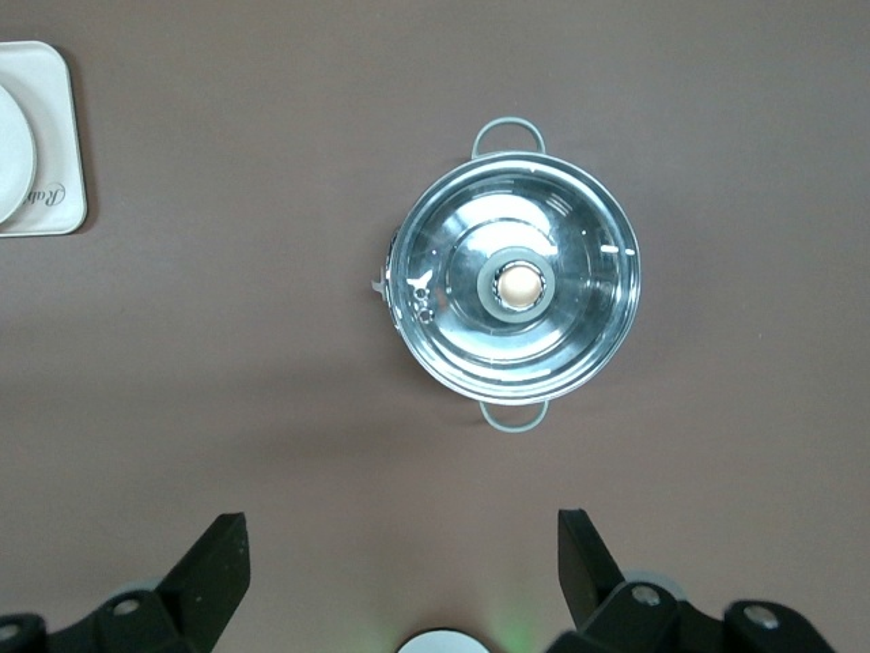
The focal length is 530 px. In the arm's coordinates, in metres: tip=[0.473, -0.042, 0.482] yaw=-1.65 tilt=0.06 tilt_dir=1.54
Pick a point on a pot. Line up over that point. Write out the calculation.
Pot: at (509, 286)
Spot straight below the gripper: (446, 340)
Gap right in the image ≈ 0.058 m
Gap up in the image ≈ 0.060 m
Image right, in the arm's axes = (cos(yaw), sin(yaw)) = (cos(-1.65), sin(-1.65)) = (-0.079, -0.997)
Image up, in the arm's axes = (-sin(yaw), cos(yaw)) = (0.997, -0.079)
Move = gap right · image right + gap up · image up = 0.058 · (-0.079, -0.997) + 0.060 · (0.997, -0.079) = (0.055, -0.063) m
Target = tip + move = (0.473, -0.042) + (0.055, -0.063) = (0.528, -0.105) m
Length of the move = √(0.055² + (-0.063)²) = 0.084 m
Lined up before the move (within 0.02 m)? 0.084 ≥ 0.02, so no
